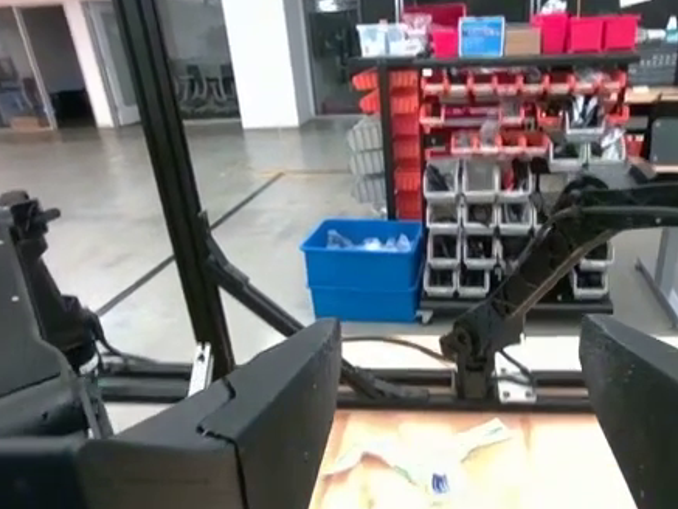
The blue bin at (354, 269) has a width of 0.5 m.
